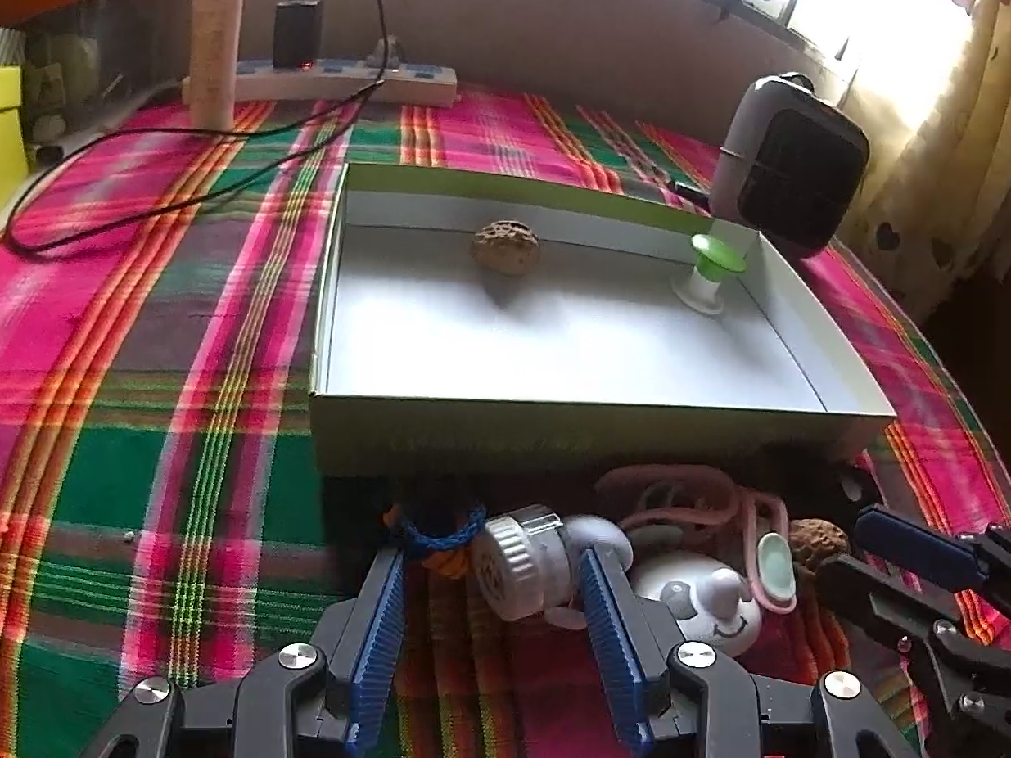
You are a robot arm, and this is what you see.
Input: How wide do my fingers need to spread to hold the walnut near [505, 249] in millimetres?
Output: ~29 mm
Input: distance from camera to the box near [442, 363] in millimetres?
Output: ~180 mm
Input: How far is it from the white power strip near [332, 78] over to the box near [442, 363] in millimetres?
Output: ~341 mm
